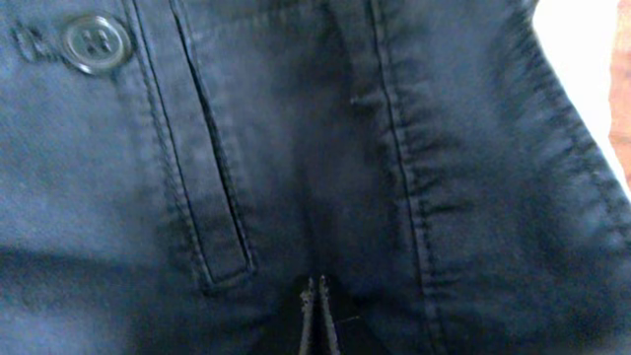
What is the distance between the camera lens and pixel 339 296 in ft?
0.253

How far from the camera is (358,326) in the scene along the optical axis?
0.207ft

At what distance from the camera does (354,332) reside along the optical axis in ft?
0.201

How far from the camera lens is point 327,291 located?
80 millimetres

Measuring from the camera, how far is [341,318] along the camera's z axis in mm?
66

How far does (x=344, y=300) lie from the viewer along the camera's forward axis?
0.247 feet
